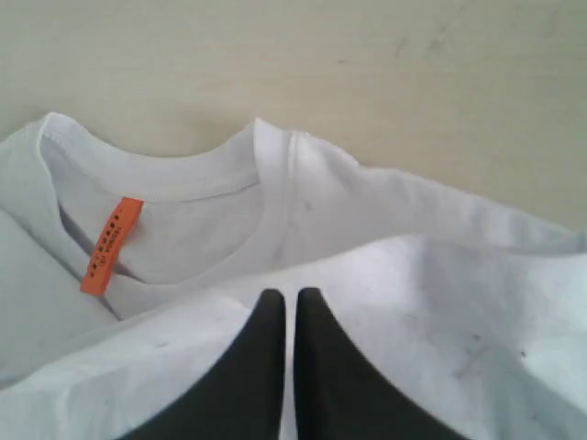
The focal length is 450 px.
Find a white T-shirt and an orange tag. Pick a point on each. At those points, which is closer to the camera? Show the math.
White T-shirt: pixel (492, 375), depth ≈ 15.7 cm
Orange tag: pixel (123, 219), depth ≈ 25.1 cm
Depths: 15.7 < 25.1
Closer to the camera: white T-shirt
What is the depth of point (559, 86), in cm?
16.5
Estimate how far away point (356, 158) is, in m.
0.198
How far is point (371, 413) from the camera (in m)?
0.066
